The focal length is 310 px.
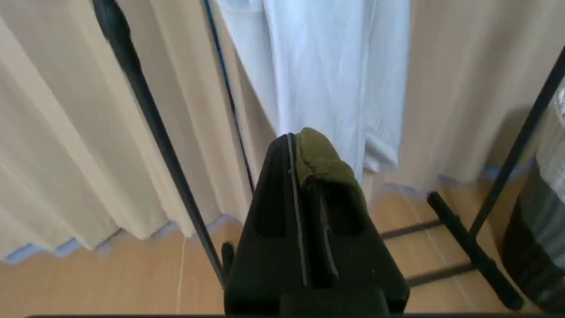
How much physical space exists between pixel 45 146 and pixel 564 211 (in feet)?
4.11

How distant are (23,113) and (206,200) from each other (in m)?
0.54

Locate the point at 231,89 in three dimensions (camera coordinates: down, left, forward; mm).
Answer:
(-160, 118, 695)

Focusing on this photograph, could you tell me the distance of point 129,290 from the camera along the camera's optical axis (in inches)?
38.04

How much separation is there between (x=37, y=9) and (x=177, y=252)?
784 mm

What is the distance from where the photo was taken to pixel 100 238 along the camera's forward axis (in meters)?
1.06

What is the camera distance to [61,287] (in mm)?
1000

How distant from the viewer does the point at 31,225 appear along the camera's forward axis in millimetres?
965

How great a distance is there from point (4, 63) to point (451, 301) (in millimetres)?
1218

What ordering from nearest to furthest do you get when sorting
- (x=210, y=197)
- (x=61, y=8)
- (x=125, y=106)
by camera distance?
(x=61, y=8)
(x=125, y=106)
(x=210, y=197)

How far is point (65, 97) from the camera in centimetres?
66.6

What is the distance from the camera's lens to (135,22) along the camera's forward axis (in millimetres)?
612

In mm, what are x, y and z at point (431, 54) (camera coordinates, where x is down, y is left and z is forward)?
(-262, -372, 768)

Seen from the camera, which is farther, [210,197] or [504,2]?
[210,197]

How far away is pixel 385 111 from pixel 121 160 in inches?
27.65

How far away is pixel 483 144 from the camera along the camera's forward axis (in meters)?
1.00

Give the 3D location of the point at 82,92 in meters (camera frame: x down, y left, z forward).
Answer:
(-0.154, 0.463, 0.682)

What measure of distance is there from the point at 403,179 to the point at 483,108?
1.085 ft

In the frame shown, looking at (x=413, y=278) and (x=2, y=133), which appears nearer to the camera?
(x=2, y=133)

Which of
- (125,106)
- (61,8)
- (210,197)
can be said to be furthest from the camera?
(210,197)

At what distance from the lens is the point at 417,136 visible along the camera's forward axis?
0.94 m

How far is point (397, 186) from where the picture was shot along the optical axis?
111.3cm

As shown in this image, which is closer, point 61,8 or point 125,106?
point 61,8
